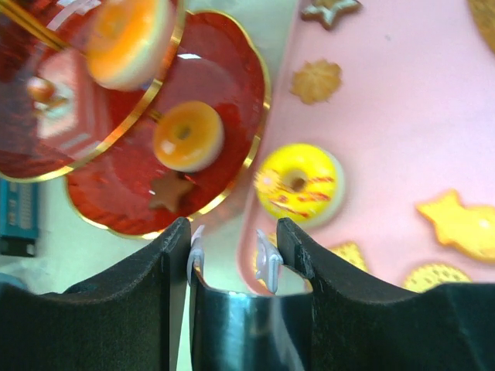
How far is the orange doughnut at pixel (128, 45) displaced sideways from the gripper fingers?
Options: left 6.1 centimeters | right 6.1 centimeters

left 6.1 centimeters

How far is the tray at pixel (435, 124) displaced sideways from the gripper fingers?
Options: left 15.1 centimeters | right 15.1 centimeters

right 15.1 centimeters

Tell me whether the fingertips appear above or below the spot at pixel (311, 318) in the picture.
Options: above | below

above

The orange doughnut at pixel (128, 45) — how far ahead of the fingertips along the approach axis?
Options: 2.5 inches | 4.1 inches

4.1 inches

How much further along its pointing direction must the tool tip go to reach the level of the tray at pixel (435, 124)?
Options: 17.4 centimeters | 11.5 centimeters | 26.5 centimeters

11.5 centimeters

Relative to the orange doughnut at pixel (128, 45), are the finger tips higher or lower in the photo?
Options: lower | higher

lower

